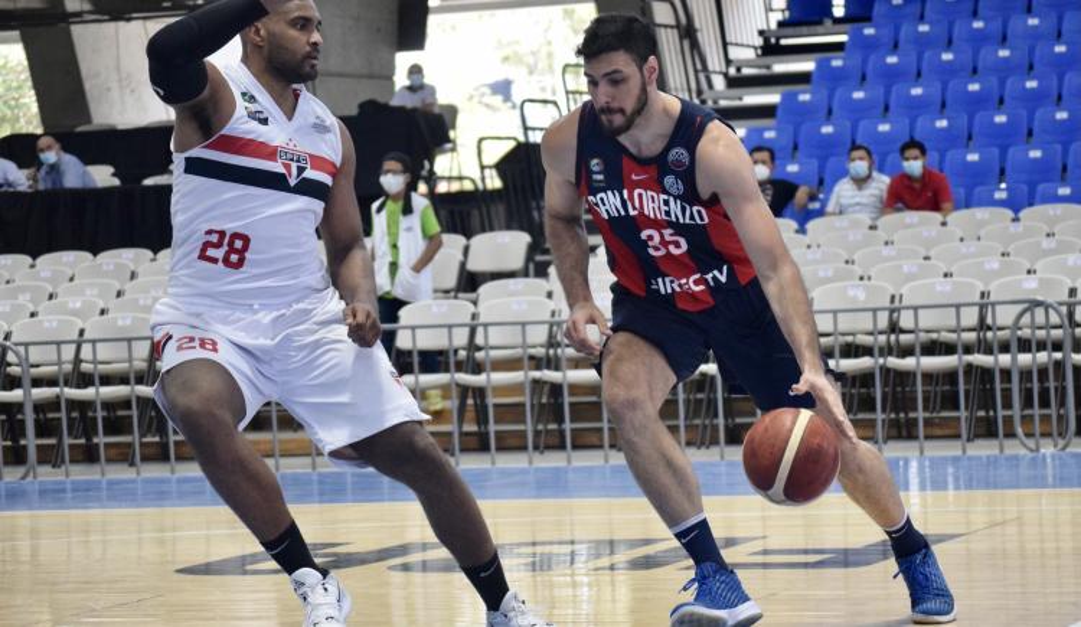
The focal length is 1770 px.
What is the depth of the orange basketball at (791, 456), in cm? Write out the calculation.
Endpoints: (741, 456), (840, 456)
Physical size ~ 26.8 cm
Size in the image = 840 - 741 = 99 px
Depth = focal length * physical size / size in the image = 1770 * 26.8 / 99 = 479.2 cm
